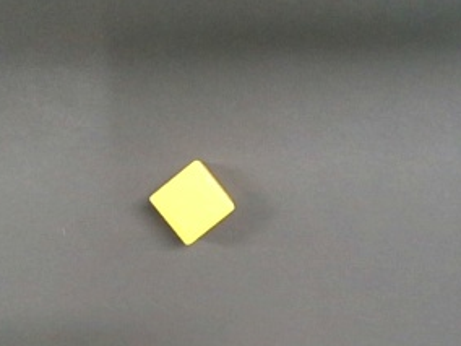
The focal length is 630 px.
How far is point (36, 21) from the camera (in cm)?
53.7
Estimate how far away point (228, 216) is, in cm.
55.6
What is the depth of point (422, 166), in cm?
54.4
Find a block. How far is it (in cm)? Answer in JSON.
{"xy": [192, 203], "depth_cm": 50.6}
